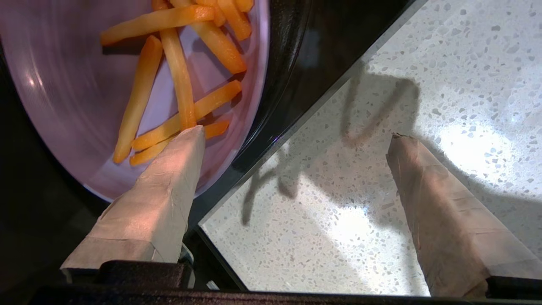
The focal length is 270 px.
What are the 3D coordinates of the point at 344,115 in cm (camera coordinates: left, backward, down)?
(-4.9, -18.8, -2.6)

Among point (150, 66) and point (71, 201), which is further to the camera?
point (71, 201)

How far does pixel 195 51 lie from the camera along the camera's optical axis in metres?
0.160

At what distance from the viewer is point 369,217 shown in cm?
19.8

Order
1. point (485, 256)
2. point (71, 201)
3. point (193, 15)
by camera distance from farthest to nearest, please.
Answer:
point (71, 201) → point (193, 15) → point (485, 256)

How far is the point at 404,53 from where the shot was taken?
16.4 cm

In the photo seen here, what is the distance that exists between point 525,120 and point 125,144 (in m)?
0.244

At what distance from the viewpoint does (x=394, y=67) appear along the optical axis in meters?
0.168

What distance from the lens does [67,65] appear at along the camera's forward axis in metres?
0.192

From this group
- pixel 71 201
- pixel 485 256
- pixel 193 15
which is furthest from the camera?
pixel 71 201

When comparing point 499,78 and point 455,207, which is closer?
point 455,207

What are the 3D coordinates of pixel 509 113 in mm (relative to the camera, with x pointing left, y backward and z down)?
(-133, -151, -22)

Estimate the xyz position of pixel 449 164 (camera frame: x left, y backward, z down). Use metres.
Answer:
(-0.111, -0.170, 0.007)

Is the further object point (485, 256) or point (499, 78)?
point (499, 78)

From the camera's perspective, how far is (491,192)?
0.540 ft

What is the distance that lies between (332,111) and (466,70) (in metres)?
0.080

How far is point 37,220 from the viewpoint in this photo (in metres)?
0.214

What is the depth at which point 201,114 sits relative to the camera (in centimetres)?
15.8

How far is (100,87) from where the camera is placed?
0.648 feet

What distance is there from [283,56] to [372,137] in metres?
0.082

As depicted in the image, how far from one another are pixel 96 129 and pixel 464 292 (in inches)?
9.12

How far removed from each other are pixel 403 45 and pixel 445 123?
2.10 inches

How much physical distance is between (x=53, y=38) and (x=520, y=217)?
323 millimetres
